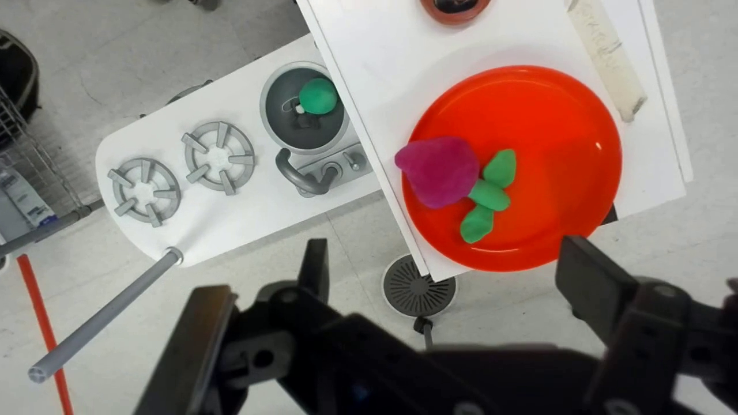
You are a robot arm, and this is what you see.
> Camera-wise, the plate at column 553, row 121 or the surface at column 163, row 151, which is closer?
plate at column 553, row 121
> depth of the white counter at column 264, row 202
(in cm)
82.6
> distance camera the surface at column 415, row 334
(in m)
1.408
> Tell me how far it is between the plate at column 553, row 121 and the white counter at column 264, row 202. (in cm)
59.0
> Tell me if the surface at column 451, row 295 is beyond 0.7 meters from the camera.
yes
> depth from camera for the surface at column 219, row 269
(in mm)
1400
